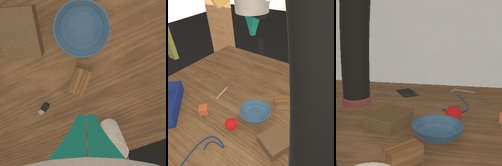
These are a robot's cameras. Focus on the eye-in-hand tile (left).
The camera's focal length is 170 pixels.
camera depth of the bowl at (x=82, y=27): 35.3cm.
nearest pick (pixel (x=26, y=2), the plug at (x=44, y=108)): Pixel (x=26, y=2).
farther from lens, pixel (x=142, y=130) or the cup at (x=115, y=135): Pixel (x=142, y=130).
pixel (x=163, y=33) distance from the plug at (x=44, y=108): 32.3cm.
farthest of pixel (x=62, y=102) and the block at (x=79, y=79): Pixel (x=62, y=102).
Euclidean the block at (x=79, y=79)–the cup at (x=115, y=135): 15.6cm.
